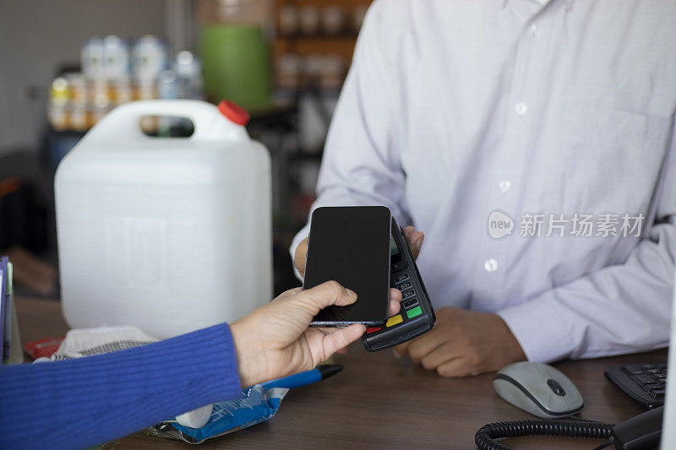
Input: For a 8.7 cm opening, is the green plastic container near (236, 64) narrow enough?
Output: no
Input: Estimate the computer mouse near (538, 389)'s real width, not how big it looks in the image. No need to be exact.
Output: roughly 5 cm
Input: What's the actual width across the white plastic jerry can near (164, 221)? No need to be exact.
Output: Close to 28 cm.
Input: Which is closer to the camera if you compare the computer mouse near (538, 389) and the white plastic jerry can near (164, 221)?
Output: The computer mouse.
